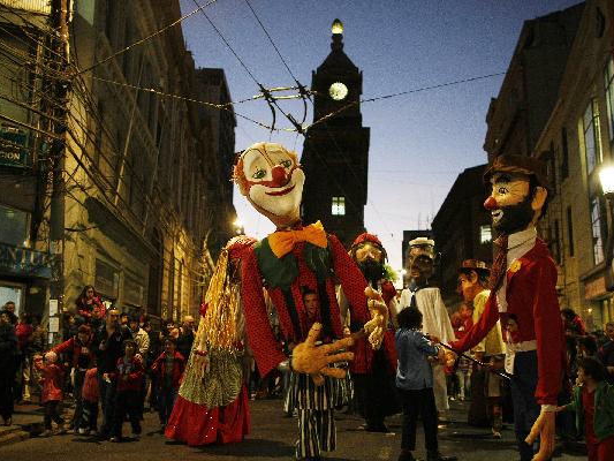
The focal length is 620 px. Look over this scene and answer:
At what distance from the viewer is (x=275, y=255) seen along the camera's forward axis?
13.4 ft

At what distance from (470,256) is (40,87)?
141 ft

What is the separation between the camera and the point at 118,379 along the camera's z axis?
898 cm

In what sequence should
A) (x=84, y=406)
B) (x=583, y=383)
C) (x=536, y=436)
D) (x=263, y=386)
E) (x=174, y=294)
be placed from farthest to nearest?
(x=174, y=294)
(x=263, y=386)
(x=84, y=406)
(x=583, y=383)
(x=536, y=436)

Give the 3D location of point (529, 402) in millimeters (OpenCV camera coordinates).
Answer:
(1308, 1014, 3629)

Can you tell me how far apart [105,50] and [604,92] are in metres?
14.7

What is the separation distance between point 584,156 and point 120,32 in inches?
642

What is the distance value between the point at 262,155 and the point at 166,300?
26113 mm

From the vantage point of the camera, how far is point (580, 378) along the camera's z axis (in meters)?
6.41

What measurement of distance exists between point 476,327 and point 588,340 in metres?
4.81

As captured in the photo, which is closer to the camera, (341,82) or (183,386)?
(183,386)

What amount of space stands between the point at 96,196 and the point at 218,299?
1050 centimetres

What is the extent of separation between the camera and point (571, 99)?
23.6 meters

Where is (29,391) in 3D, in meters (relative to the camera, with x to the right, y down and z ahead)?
(-6.11, 3.53, 13.51)

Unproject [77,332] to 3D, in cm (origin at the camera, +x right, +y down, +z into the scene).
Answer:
(-374, 166, 1003)

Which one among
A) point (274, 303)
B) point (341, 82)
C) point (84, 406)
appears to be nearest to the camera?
point (274, 303)

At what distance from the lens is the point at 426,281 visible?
760 cm

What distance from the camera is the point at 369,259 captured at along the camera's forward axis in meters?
7.53

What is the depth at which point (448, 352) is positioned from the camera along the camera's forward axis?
456 cm

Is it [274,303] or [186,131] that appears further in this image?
[186,131]

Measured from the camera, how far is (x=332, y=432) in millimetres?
3813

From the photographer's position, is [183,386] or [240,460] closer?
[240,460]

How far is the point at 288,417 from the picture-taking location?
36.6ft
